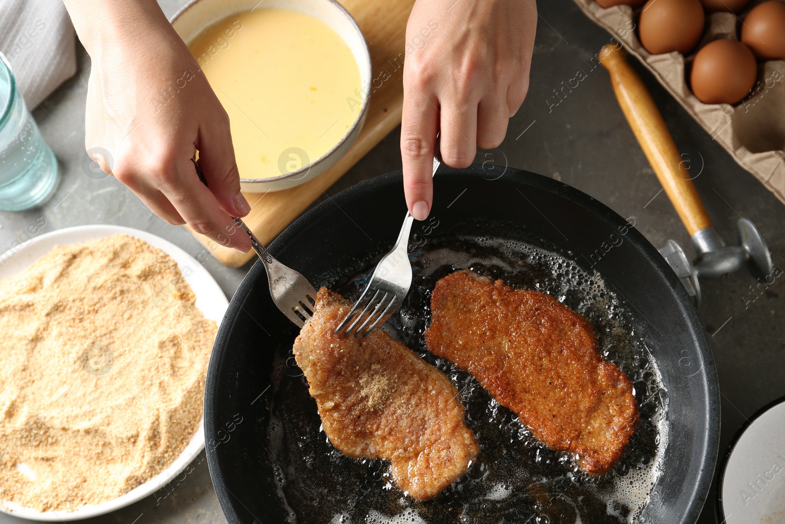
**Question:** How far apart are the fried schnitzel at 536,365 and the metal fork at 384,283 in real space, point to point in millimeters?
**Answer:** 102 millimeters

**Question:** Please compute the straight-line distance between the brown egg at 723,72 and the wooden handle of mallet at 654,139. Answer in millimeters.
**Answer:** 56 millimeters

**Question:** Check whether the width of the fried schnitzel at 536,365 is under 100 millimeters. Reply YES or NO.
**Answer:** YES

